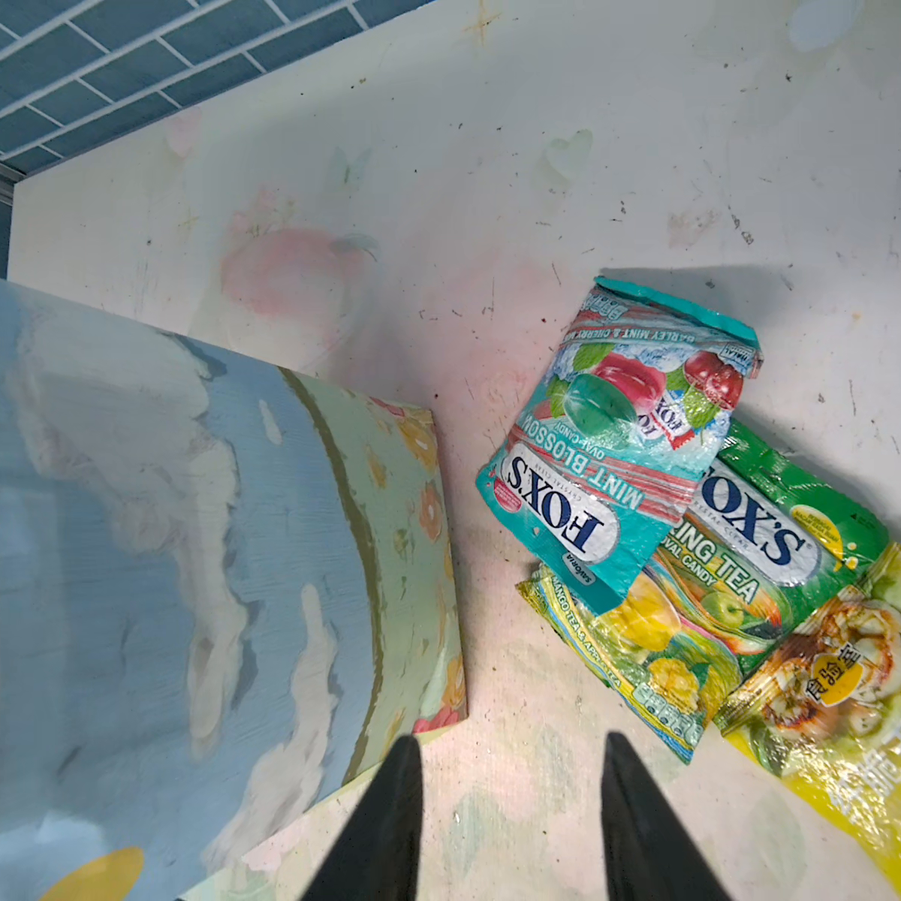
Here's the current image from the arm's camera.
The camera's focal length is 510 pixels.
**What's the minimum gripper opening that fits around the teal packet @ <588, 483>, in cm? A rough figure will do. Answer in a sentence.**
The real width of the teal packet @ <588, 483> is roughly 11 centimeters.

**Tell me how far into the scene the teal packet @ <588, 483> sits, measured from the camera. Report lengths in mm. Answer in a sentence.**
Measured from the camera, the teal packet @ <588, 483> is 287 millimeters away.

